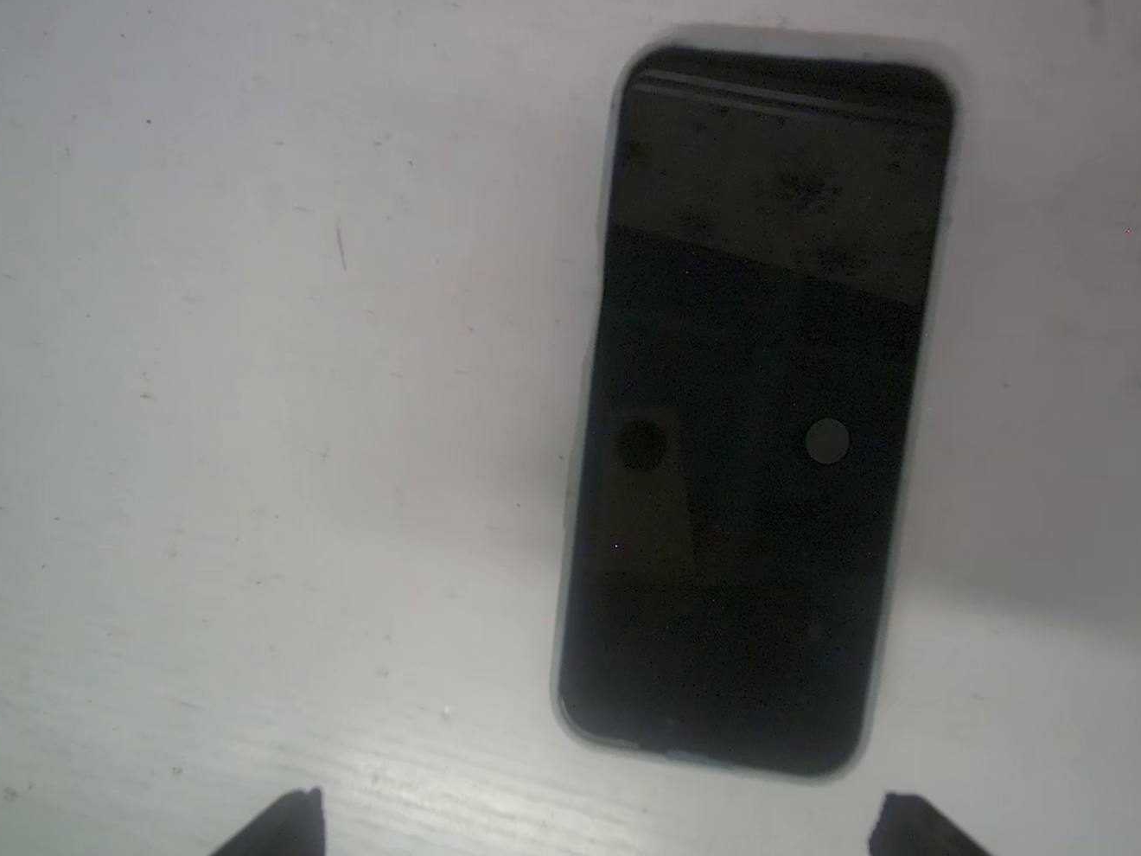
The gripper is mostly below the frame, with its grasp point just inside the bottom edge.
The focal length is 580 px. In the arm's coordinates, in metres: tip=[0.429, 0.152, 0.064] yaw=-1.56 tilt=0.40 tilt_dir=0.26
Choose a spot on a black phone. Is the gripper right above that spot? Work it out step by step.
Black phone: pixel (750, 408)
Going straight down, the gripper lands at: (608, 697)
Gap right in the picture: about 0.033 m
Gap up in the picture: about 0.065 m
Picture right, in the arm's axes = (cos(yaw), sin(yaw)) = (cos(-1.56), sin(-1.56)) = (0.011, -1.000)
Picture up, in the arm's axes = (-sin(yaw), cos(yaw)) = (1.000, 0.011)
Move = gap right * picture right + gap up * picture up = 0.033 * (0.011, -1.000) + 0.065 * (1.000, 0.011) = (0.065, -0.032) m
Goal = tip + move = (0.429, 0.152) + (0.065, -0.032) = (0.494, 0.120) m
Length of the move = sqrt(0.065^2 + (-0.032)^2) = 0.072 m
Lined up (within 0.02 m)? 0.072 >= 0.02, so no
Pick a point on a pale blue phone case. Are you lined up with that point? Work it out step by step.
Pale blue phone case: pixel (873, 597)
Going straight down, the gripper lands at: (608, 697)
Gap right in the picture: about 0.061 m
Gap up in the picture: about 0.024 m
Picture right, in the arm's axes = (cos(yaw), sin(yaw)) = (cos(-1.56), sin(-1.56)) = (0.011, -1.000)
Picture up, in the arm's axes = (-sin(yaw), cos(yaw)) = (1.000, 0.011)
Move = gap right * picture right + gap up * picture up = 0.061 * (0.011, -1.000) + 0.024 * (1.000, 0.011) = (0.025, -0.061) m
Goal = tip + move = (0.429, 0.152) + (0.025, -0.061) = (0.454, 0.091) m
Length of the move = sqrt(0.025^2 + (-0.061)^2) = 0.066 m
Lined up (within 0.02 m)? 0.066 >= 0.02, so no
